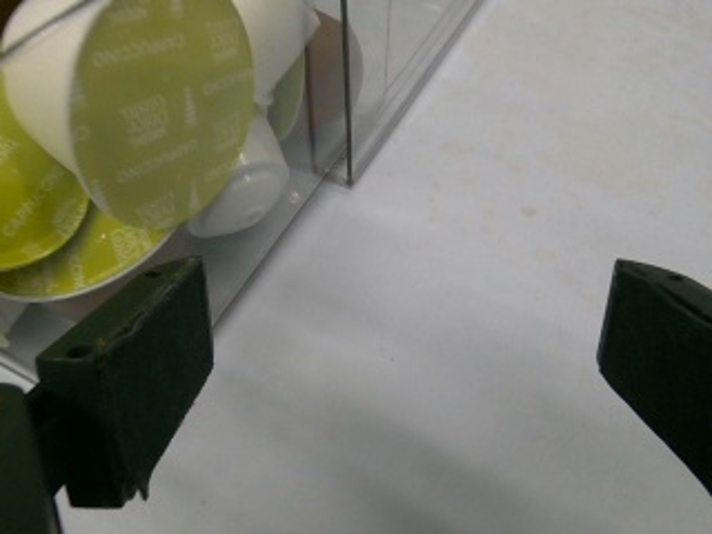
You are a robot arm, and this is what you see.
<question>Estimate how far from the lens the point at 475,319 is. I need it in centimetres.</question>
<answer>~15.7 centimetres</answer>
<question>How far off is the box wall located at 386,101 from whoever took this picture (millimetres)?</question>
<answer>~218 millimetres</answer>
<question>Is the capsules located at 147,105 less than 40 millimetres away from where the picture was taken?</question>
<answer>nope</answer>
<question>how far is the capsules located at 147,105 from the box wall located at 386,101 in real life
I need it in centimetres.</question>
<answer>~14.2 centimetres</answer>
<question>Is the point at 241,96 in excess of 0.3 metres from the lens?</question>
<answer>nope</answer>
